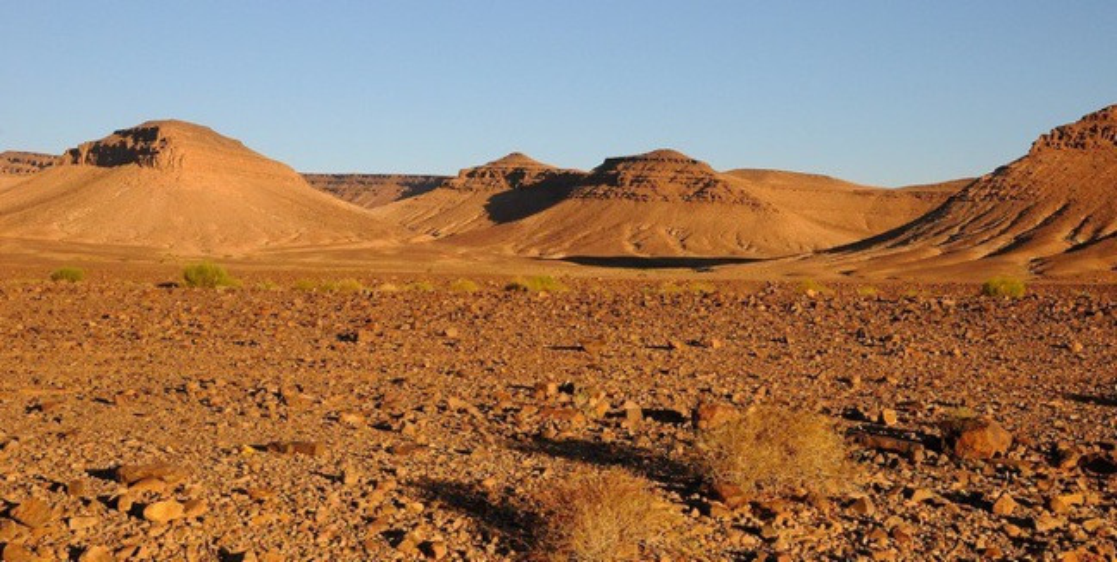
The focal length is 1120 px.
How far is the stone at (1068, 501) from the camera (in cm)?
767.6
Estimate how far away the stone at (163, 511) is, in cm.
705.5
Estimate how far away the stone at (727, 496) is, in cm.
764.8
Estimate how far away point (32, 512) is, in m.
7.008
